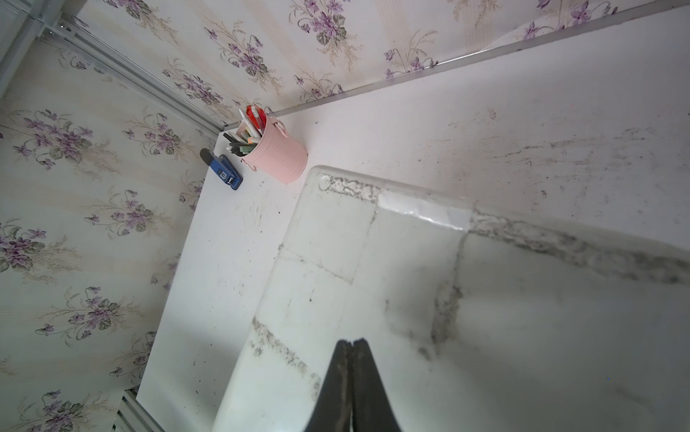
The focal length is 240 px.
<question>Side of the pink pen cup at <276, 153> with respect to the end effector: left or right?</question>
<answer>left</answer>
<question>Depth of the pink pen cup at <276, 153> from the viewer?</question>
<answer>46.1cm</answer>
